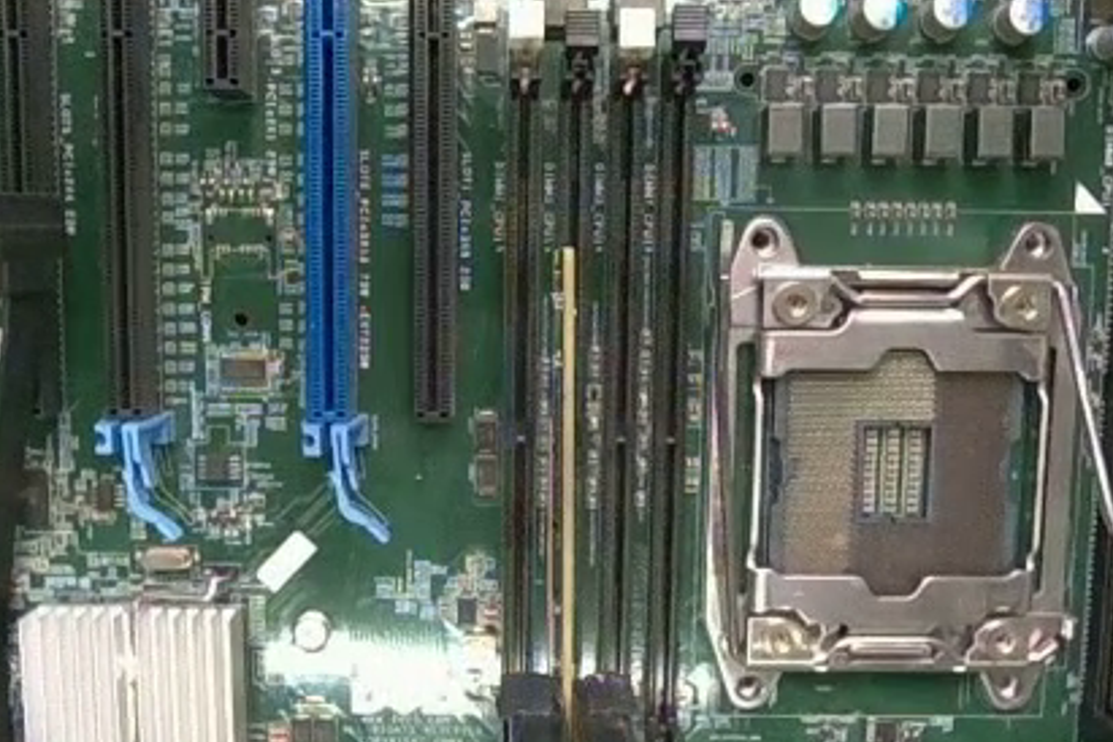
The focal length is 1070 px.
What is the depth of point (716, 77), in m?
0.21
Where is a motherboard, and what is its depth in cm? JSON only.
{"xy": [702, 207], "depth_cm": 21.7}
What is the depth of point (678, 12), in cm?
19.6
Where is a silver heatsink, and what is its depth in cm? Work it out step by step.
Pixel: (131, 689)
Endpoints: (23, 708), (245, 708)
Apparent size = 245 - 23 = 222 px
Physical size ≈ 4.7 cm
Distance = focal length × physical size / apparent size = 1070 × 4.7 / 222 = 22.7 cm
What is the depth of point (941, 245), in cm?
21.7
